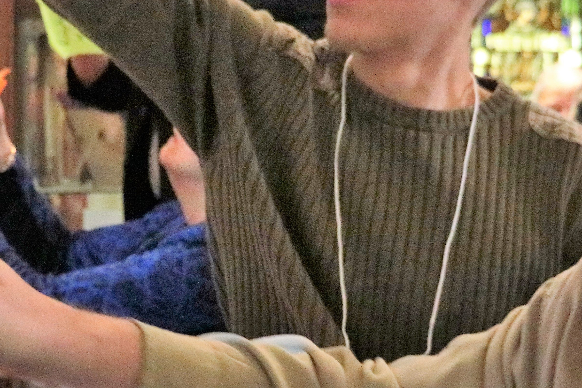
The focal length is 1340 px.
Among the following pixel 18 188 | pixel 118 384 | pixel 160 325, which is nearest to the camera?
pixel 118 384

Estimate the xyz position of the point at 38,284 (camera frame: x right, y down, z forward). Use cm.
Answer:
(-37, 13, 198)

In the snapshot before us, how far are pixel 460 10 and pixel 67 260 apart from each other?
1075mm

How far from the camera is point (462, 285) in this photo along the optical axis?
1492 mm

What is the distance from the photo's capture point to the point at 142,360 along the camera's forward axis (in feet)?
3.38

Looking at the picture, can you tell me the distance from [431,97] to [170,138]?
0.89 m

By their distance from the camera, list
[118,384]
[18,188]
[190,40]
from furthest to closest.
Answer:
1. [18,188]
2. [190,40]
3. [118,384]

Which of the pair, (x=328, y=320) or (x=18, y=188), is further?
(x=18, y=188)

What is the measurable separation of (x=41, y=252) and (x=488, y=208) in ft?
3.88

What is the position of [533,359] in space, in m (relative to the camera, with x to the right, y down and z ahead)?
(0.20, 0.13, 1.08)

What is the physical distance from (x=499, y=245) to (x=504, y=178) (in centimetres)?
8

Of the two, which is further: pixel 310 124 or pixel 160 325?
pixel 160 325

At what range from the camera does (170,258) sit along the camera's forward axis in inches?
79.1

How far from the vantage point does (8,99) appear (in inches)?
136

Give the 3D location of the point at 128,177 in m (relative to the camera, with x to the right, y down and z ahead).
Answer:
(-0.33, -0.03, 2.69)

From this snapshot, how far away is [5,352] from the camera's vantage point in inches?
36.2

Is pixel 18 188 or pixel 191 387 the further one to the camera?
pixel 18 188

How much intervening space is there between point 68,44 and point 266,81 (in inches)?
42.5

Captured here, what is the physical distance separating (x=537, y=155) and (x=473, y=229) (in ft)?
0.41

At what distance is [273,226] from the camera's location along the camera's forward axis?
56.3 inches

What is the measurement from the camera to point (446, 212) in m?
1.49

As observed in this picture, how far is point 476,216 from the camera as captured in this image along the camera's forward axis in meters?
1.50

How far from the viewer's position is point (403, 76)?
5.14ft
